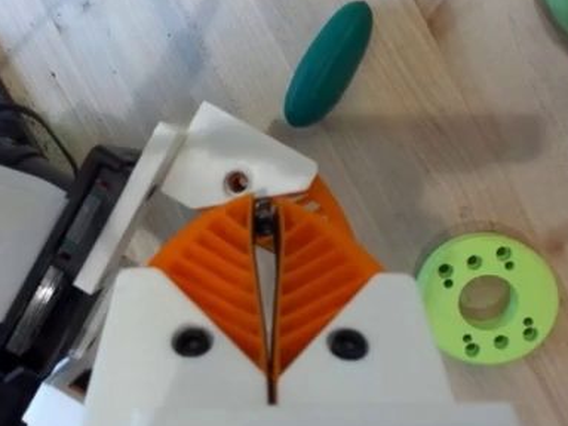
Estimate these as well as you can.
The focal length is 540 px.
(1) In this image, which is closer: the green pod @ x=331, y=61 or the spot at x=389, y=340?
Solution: spot at x=389, y=340
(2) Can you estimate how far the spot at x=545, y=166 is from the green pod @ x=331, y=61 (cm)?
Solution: 15.8
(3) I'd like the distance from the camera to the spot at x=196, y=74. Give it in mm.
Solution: 386
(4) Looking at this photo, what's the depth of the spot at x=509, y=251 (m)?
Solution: 0.367
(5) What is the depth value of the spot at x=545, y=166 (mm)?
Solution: 367
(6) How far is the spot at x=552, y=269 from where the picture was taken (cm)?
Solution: 37.7
